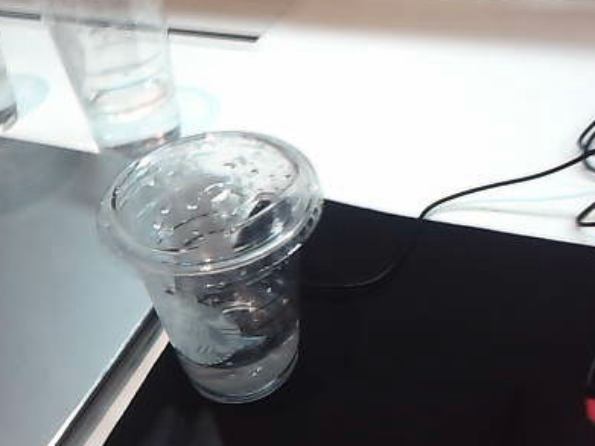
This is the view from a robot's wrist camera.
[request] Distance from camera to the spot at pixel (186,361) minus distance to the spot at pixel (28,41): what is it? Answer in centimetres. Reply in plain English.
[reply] Looks like -37.9 cm.
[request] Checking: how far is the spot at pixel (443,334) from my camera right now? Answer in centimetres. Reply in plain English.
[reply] Looks like 36.1 cm.
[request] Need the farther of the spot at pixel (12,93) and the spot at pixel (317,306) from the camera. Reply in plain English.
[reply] That's the spot at pixel (12,93).
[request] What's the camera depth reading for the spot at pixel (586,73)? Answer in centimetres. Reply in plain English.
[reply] Looks like 55.2 cm.
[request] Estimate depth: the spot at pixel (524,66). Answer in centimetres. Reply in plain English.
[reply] The camera is 56.9 cm from the spot at pixel (524,66).
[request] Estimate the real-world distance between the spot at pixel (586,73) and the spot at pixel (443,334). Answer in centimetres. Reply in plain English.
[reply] approx 29.9 cm
